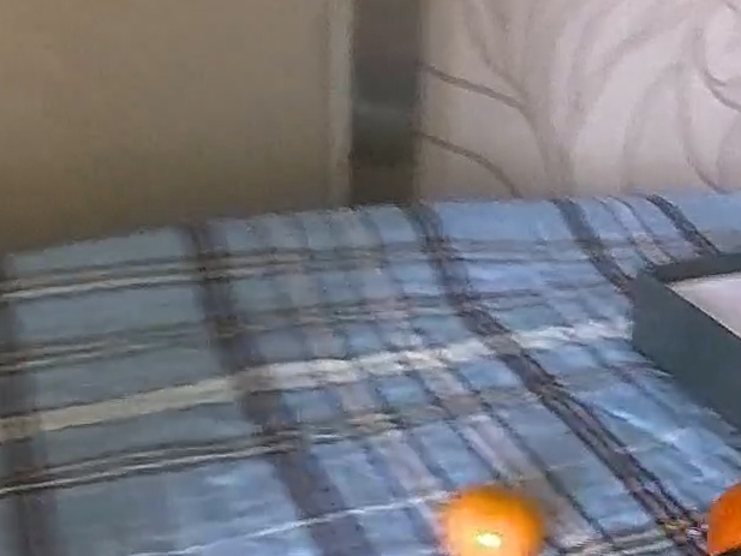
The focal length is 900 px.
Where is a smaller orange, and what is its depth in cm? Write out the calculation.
Position in the image: (492, 528)
Endpoints: (442, 532), (544, 532)
Span in pixels = 544 − 442 = 102 px
Real span ≈ 3.5 cm
Distance = focal length × real span / span in pixels = 900 × 3.5 / 102 = 30.9 cm
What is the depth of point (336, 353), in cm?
41.7
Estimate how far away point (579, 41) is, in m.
0.639
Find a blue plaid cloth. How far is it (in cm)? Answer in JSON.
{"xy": [219, 420], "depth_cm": 37.5}
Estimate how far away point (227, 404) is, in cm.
38.5
